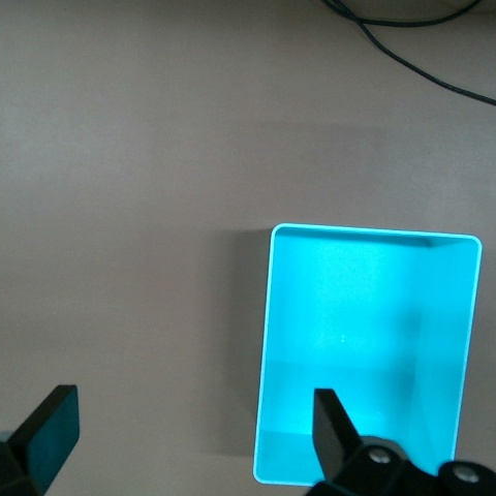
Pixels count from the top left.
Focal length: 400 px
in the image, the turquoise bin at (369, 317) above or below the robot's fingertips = above
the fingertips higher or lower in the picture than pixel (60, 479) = higher
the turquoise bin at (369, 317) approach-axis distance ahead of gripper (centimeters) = 38
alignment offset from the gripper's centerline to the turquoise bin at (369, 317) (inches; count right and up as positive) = (+8, -3)
